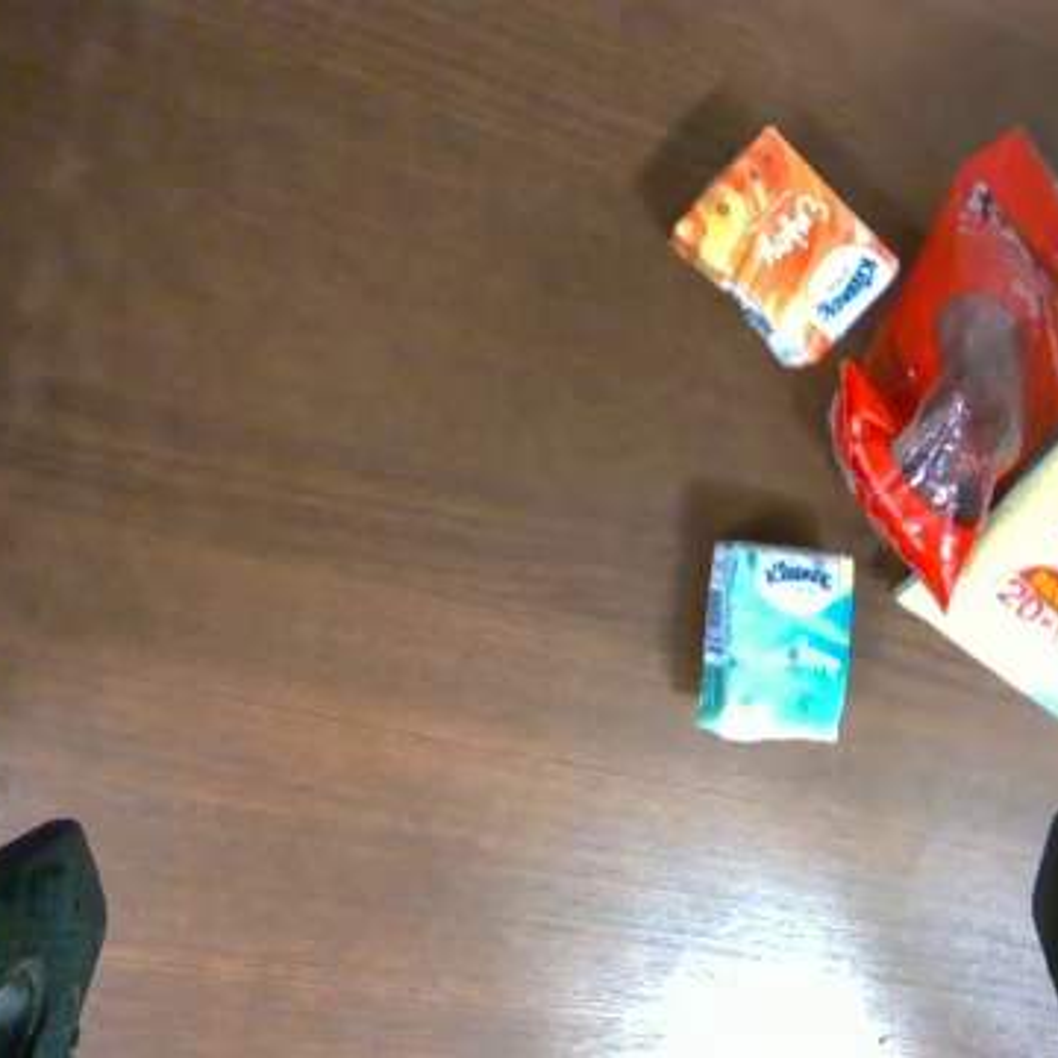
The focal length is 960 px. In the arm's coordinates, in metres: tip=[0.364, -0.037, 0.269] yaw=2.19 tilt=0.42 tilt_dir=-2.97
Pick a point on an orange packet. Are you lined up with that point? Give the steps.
Orange packet: pixel (771, 236)
Where the gripper would land: (434, 560)
Offset right in the picture ≈ 0.122 m
Offset up in the picture ≈ 0.122 m
Picture right, in the arm's axes = (cos(yaw), sin(yaw)) = (cos(2.19), sin(2.19)) = (-0.580, 0.814)
Picture up, in the arm's axes = (-sin(yaw), cos(yaw)) = (-0.814, -0.580)
Move = offset right × picture right + offset up × picture up = 0.122 × (-0.580, 0.814) + 0.122 × (-0.814, -0.580) = (-0.170, 0.029) m
Goal = tip + move = (0.364, -0.037) + (-0.170, 0.029) = (0.194, -0.008) m
Length of the move = √((-0.170)² + 0.029²) = 0.172 m
Lined up (within 0.02 m)? 0.172 ≥ 0.02, so no
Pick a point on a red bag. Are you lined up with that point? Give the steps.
Red bag: pixel (1006, 339)
Where the gripper would land: (434, 560)
Offset right in the picture ≈ 0.219 m
Offset up in the picture ≈ 0.087 m
Picture right, in the arm's axes = (cos(yaw), sin(yaw)) = (cos(2.19), sin(2.19)) = (-0.580, 0.814)
Picture up, in the arm's axes = (-sin(yaw), cos(yaw)) = (-0.814, -0.580)
Move = offset right × picture right + offset up × picture up = 0.219 × (-0.580, 0.814) + 0.087 × (-0.814, -0.580) = (-0.198, 0.128) m
Goal = tip + move = (0.364, -0.037) + (-0.198, 0.128) = (0.166, 0.091) m
Length of the move = √((-0.198)² + 0.128²) = 0.236 m
Lined up (within 0.02 m)? 0.236 ≥ 0.02, so no
